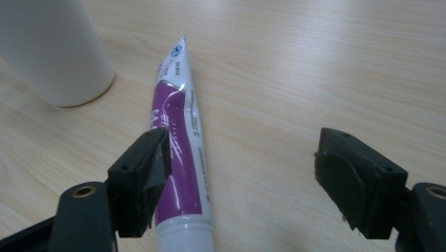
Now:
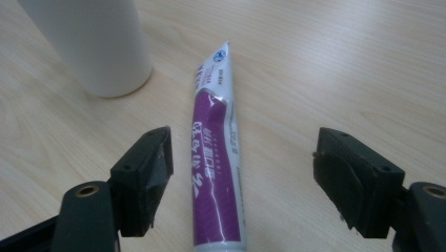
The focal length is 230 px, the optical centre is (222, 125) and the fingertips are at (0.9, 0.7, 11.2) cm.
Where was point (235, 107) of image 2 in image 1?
[196, 96]
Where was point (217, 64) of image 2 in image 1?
[174, 58]
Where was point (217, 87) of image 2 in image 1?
[174, 78]
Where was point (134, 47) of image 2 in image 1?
[89, 51]
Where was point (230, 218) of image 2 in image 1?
[189, 194]
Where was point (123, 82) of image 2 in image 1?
[83, 88]
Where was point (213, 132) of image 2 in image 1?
[171, 117]
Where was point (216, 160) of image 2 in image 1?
[174, 141]
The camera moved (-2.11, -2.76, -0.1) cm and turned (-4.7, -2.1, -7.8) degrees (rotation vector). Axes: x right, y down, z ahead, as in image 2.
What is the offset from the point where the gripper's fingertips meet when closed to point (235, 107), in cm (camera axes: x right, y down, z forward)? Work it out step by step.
Same point in image 1: (196, 96)
Lens distortion: small
Corrected for the turn = (196, 96) rotated by (4.7, 2.1, 7.8) degrees = (210, 74)
Disparity in y = 74 − 107 = -33 px
Pixels from centre = 74 − 125 = -51 px
Depth = (focal length × move down − pixels from centre × move ahead) / disparity = (230 × (-2.76) − (-51) × (-0.1)) / (-33) = (-634.8 − 5.1) / (-33) = -639.9 / (-33) = 19.4 cm
Right of the camera = (x − centre x) × depth / focal length = (235 − 222) × 19.4 / 230 = 1.1 cm
Down from the camera = (y − centre y) × depth / focal length = (107 − 125) × 19.4 / 230 = -1.5 cm
Offset = (right, down, depth) − fingertips = (1.1, -1.5, 19.4) − (0.9, 0.7, 11.2) = (0.2, -2.2, 8.2) cm
Is that point where the fingertips would close? no
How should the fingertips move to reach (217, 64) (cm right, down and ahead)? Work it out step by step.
Same point in image 1: (174, 58)
Lens distortion: small
Corrected for the turn = (174, 58) rotated by (4.7, 2.1, 7.8) degrees = (192, 32)
Disparity in y = 32 − 64 = -32 px
Pixels from centre = 32 − 125 = -93 px
Depth = (focal length × move down − pixels from centre × move ahead) / disparity = (230 × (-2.76) − (-93) × (-0.1)) / (-32) = (-634.8 − 9.3) / (-32) = -644.1 / (-32) = 20.1 cm
Right of the camera = (x − centre x) × depth / focal length = (217 − 222) × 20.1 / 230 = -0.4 cm
Down from the camera = (y − centre y) × depth / focal length = (64 − 125) × 20.1 / 230 = -5.3 cm
Offset = (right, down, depth) − fingertips = (-0.4, -5.3, 20.1) − (0.9, 0.7, 11.2) = (-1.3, -6.0, 8.9) cm
Is that point where the fingertips would close? no
